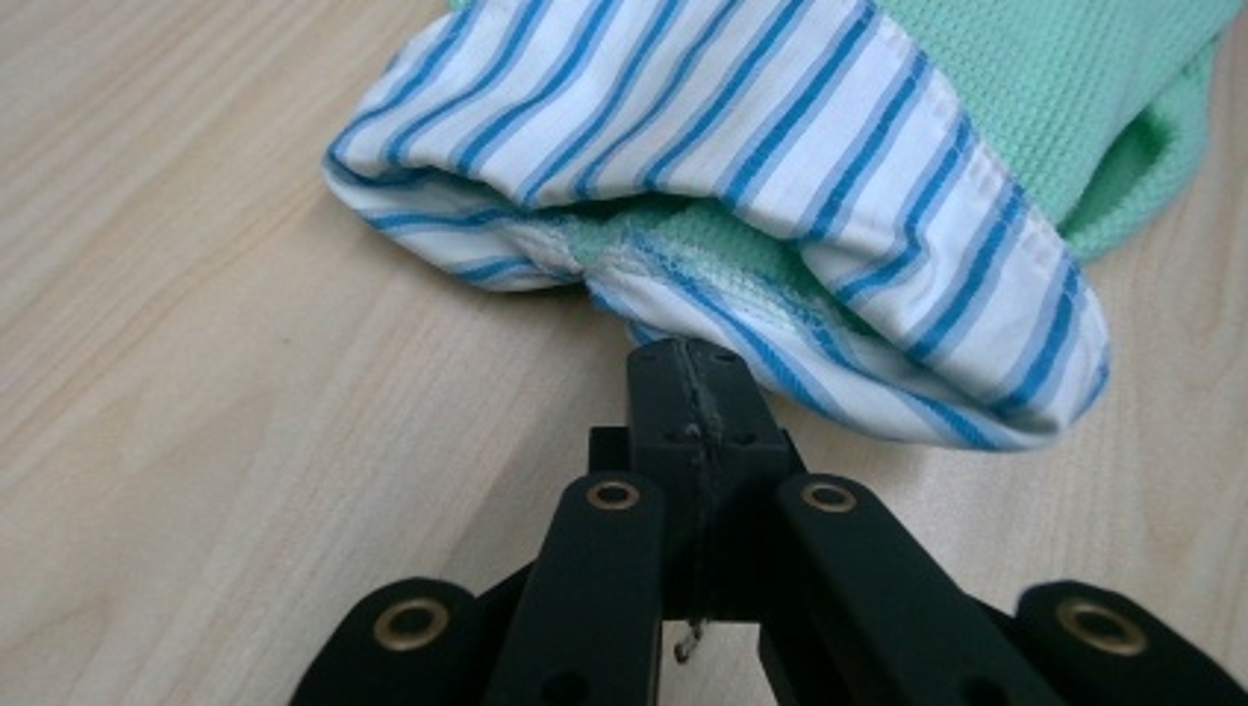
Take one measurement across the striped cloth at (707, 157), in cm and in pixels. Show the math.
Actual size: about 14.2 cm
Edge pixels: (407, 44), (1095, 304)
Size in pixels = sqrt((1095 - 407)^2 + (304 - 44)^2) = 735 px
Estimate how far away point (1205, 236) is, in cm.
15.0
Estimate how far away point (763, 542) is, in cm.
7.5
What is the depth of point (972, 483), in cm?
12.5
